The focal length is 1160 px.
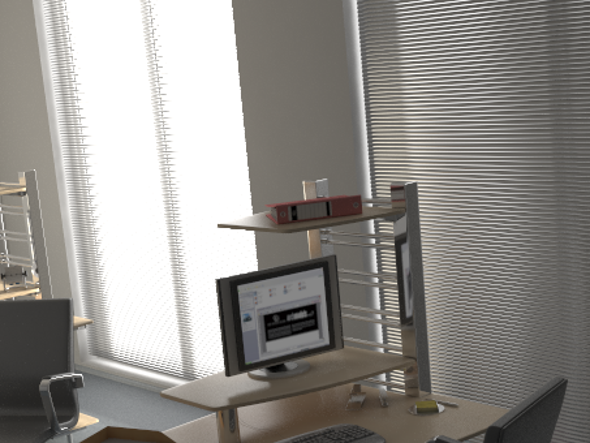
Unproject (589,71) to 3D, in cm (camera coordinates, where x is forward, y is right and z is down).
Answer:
(484, 116, -59)

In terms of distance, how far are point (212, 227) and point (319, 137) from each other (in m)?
1.13

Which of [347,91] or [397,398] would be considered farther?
[347,91]

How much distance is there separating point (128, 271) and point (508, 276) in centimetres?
301

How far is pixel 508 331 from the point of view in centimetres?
535

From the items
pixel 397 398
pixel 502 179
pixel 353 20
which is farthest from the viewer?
pixel 353 20

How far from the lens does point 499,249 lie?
531 centimetres

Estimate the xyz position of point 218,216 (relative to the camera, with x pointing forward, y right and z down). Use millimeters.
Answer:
(6704, -445, -26)

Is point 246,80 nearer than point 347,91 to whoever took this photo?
No

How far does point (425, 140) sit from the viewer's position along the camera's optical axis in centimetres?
551

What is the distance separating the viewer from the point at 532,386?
531 cm

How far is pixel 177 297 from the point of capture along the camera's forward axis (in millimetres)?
7151

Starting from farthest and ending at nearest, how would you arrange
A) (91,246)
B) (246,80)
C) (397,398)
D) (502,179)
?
(91,246), (246,80), (502,179), (397,398)

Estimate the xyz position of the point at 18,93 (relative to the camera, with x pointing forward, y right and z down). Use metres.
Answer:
(7.96, -1.92, -0.90)

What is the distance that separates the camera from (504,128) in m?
5.17

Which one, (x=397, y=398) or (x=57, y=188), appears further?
(x=57, y=188)

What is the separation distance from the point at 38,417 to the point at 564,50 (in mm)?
2864

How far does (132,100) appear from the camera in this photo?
7.31 metres

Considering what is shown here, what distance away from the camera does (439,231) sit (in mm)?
5534

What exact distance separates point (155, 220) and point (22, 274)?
1004 millimetres

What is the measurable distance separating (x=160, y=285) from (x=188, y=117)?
45.7 inches

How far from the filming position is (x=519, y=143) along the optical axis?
5137mm

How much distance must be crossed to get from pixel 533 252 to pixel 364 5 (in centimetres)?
143
